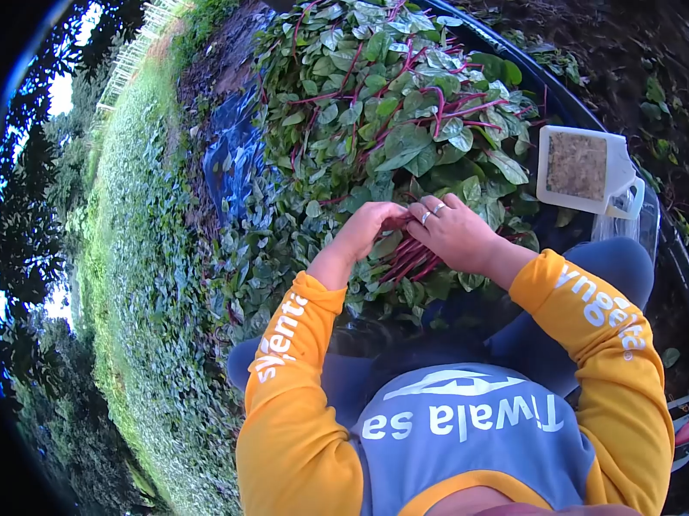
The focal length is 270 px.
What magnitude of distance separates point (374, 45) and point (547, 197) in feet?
1.81

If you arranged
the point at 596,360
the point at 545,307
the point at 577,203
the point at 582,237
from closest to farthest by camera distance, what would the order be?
the point at 596,360
the point at 545,307
the point at 577,203
the point at 582,237

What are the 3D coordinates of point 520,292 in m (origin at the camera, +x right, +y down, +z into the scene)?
(0.222, 0.046, 0.282)

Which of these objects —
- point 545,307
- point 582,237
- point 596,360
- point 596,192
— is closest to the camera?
point 596,360

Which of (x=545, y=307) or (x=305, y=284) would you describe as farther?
(x=305, y=284)

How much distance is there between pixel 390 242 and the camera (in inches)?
17.80

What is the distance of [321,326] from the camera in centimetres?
38.0

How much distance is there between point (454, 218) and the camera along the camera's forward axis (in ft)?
1.13

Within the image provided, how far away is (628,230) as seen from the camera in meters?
0.36

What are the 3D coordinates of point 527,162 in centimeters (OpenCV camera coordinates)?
(50.2, -27.3, 57.3)

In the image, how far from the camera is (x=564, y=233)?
1.649 ft

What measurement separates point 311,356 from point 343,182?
0.43m

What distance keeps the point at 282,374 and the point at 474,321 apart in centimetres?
52.7

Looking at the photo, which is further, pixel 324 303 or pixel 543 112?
pixel 543 112

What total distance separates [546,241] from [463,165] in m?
0.33

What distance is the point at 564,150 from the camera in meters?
0.41

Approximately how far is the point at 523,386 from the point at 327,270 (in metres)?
0.30

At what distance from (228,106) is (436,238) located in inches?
61.14

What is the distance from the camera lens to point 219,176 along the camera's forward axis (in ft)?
4.21

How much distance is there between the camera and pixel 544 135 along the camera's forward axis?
0.45 metres

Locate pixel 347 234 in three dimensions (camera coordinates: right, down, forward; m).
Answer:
(0.004, -0.035, 0.384)

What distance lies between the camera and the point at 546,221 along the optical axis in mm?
522

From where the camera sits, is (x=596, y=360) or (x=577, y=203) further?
(x=577, y=203)
